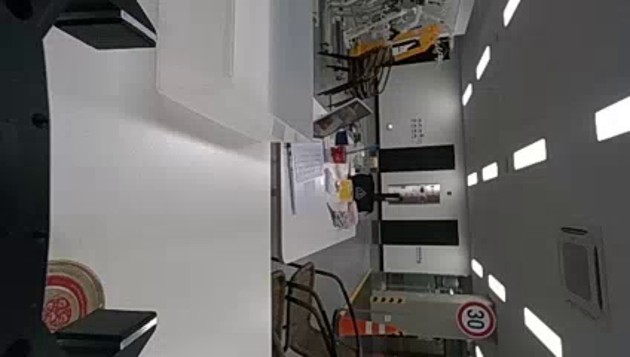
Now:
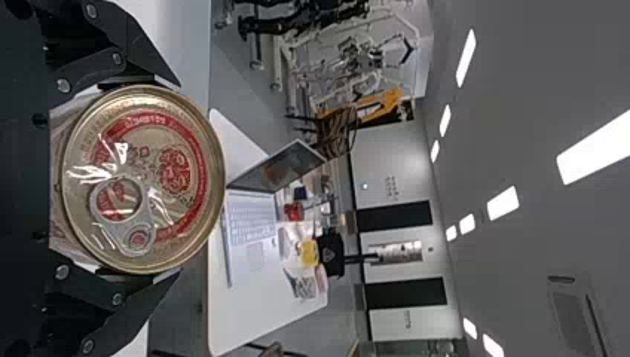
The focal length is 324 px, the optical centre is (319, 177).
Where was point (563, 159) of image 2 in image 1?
[602, 116]
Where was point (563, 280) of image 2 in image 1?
[575, 232]
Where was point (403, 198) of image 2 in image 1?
[427, 141]
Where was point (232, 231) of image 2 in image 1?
[296, 170]
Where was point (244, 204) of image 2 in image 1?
[303, 148]
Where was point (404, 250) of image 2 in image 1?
[423, 192]
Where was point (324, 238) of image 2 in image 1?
[358, 178]
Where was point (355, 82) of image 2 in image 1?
[392, 17]
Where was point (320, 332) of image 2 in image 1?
[339, 259]
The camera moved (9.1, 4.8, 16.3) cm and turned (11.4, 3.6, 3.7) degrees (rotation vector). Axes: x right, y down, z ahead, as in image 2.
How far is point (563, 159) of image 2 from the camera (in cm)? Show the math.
Same point in image 1: (602, 116)
Lens distortion: small
Without the rotation = (602, 116) rotated by (-11.4, -3.6, -3.7) degrees = (560, 166)
Disparity in y = 166 - 159 = 7 px, too small to triangulate
Depth by eye ≈ 290.9 cm
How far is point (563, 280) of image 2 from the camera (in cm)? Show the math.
Same point in image 1: (575, 232)
Lens distortion: small
Without the rotation = (575, 232) rotated by (-11.4, -3.6, -3.7) degrees = (560, 281)
Disparity in x = 560 - 563 = -3 px, too small to triangulate
Depth by eye ≈ 310.8 cm
